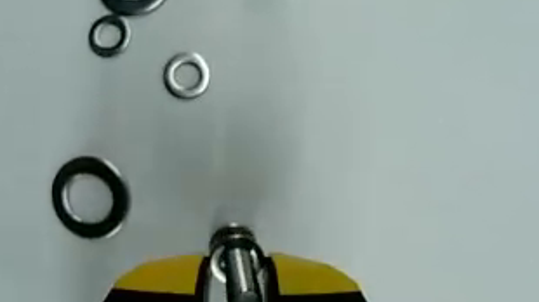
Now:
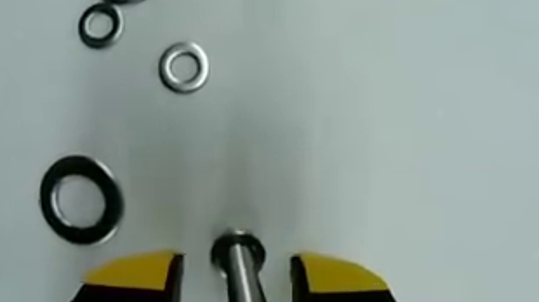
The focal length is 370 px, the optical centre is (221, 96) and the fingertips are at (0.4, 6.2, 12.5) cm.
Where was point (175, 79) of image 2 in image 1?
[178, 86]
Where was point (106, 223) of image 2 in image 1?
[114, 218]
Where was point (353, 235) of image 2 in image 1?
[345, 235]
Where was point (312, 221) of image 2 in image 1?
[305, 221]
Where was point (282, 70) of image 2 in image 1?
[278, 78]
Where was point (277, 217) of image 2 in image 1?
[272, 216]
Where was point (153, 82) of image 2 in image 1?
[158, 89]
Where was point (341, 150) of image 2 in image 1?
[332, 154]
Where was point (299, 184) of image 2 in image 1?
[293, 186]
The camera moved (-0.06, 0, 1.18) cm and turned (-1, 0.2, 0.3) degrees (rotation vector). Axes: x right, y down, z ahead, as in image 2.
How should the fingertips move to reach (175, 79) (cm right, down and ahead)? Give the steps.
In image 1: (178, 86)
Lens distortion: small
Without the rotation = (178, 86) rotated by (1, -0.2, -0.3) degrees = (177, 80)
Parallax in x = 177 - 175 = 2 px, too small to triangulate
Depth by eye: about 13.9 cm
Right of the camera = (x - centre x) * depth / focal length = (175 - 221) * 13.9 / 370 = -1.7 cm
Down from the camera = (y - centre y) * depth / focal length = (79 - 96) * 13.9 / 370 = -0.6 cm
Offset = (right, down, depth) - fingertips = (-1.7, -0.6, 13.9) - (0.4, 6.2, 12.5) = (-2.1, -6.8, 1.4) cm
Is that point where the fingertips would close? no
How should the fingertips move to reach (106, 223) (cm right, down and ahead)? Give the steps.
In image 1: (114, 218)
Lens distortion: large, but it has little effect on this depth
Without the rotation = (114, 218) rotated by (1, -0.2, -0.3) degrees = (114, 212)
Parallax in y = 212 - 223 = -11 px
Pixels from centre = 212 - 96 = 116 px
Depth = (focal length * move down - pixels from centre * move ahead) / parallax = (370 * 0 - 116 * 1.18) / (-11) = (0 - 136.88) / (-11) = -136.88 / (-11) = 12.4 cm
Right of the camera: about -4.2 cm
Down from the camera: about 4.6 cm
Offset = (right, down, depth) - fingertips = (-4.2, 4.6, 12.4) - (0.4, 6.2, 12.5) = (-4.6, -1.6, -0.1) cm
Is that point where the fingertips would close? maybe
